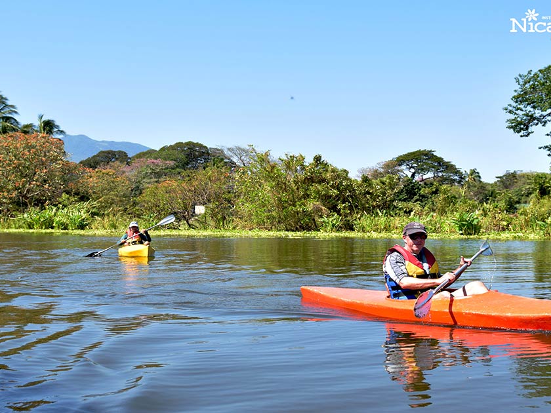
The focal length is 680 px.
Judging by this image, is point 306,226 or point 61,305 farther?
point 306,226

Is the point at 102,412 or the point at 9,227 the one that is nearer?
the point at 102,412

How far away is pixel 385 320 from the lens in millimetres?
7045

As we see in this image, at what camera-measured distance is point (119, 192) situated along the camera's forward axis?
3220cm

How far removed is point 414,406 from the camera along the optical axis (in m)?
4.14

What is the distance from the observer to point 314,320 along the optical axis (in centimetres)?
720

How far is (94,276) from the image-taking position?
1149cm

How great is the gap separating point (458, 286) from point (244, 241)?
11646 millimetres

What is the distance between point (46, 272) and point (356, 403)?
9.06 m

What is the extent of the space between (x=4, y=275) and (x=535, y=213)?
1769 cm

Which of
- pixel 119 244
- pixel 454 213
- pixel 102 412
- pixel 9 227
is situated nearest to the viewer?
pixel 102 412

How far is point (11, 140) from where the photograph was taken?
29.5 m

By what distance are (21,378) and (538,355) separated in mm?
3915

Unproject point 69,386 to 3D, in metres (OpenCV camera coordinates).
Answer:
(-1.38, 1.20, 4.52)

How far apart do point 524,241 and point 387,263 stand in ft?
46.5

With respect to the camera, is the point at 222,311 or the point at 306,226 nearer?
the point at 222,311

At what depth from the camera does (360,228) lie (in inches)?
968

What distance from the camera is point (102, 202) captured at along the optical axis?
31.1 meters

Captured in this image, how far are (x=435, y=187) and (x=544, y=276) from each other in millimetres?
25194

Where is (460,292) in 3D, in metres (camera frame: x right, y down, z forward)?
(1.86, 0.86, 6.85)

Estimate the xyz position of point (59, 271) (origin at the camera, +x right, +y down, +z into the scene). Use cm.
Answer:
(-390, 117, 1222)

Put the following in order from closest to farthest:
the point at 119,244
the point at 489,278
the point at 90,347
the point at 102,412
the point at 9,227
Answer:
the point at 102,412, the point at 90,347, the point at 489,278, the point at 119,244, the point at 9,227

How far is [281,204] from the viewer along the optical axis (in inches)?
993
